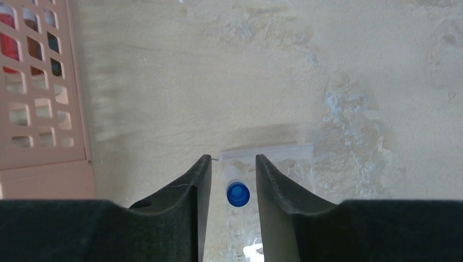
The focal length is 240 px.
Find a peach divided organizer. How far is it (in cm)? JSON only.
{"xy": [45, 166], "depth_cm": 15.1}
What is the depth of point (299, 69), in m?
0.22
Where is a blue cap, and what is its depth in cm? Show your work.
Location: (238, 195)
Edges: (238, 182), (238, 206)
Apparent span = 206 - 182 = 24 px
True span ~ 1.3 cm
Depth = focal length * true span / apparent span = 240 * 1.3 / 24 = 13.0 cm
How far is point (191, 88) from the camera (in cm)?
21.5
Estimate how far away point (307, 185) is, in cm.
22.0
